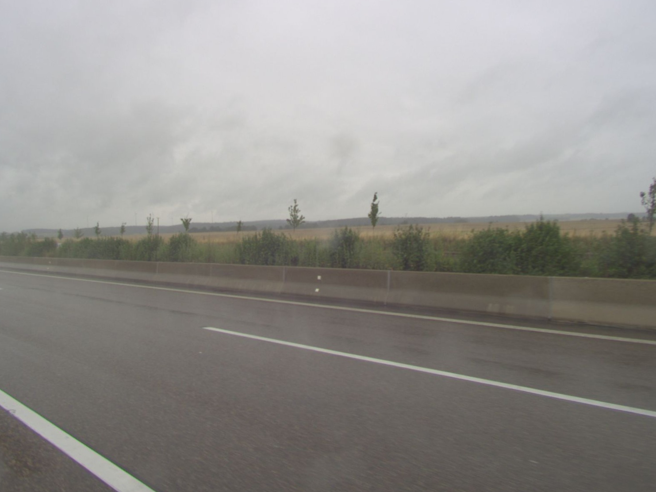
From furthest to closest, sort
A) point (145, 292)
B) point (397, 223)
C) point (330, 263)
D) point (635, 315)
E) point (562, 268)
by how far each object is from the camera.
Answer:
point (145, 292) → point (330, 263) → point (397, 223) → point (562, 268) → point (635, 315)

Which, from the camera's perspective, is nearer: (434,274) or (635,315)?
(635,315)

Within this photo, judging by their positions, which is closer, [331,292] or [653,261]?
[653,261]

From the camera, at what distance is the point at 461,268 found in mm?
10826

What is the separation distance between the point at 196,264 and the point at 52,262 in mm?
13804

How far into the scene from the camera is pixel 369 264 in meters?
12.1

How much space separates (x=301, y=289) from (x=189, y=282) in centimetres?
533

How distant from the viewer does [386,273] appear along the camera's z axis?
36.8 ft

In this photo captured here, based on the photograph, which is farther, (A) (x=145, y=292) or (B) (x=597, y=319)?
(A) (x=145, y=292)

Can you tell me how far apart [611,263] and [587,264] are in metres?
0.38

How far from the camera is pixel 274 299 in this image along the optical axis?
11.8 meters

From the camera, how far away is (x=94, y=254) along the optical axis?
70.3 feet

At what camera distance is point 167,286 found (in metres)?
16.5

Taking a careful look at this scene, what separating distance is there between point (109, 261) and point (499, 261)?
17040 mm

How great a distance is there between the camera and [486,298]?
9.69 metres

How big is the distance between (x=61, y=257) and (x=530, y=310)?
24521mm

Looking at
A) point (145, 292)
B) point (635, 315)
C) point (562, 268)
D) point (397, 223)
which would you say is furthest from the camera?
point (145, 292)

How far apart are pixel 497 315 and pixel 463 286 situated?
3.08 feet

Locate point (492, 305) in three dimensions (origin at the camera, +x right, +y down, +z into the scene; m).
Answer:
(3.40, 1.19, 9.58)

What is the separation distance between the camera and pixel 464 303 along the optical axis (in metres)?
9.86

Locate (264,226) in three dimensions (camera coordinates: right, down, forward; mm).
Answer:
(-2161, -636, 14801)

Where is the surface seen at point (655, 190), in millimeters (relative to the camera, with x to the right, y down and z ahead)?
(19805, -3330, 28773)

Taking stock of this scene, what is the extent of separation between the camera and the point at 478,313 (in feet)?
31.8
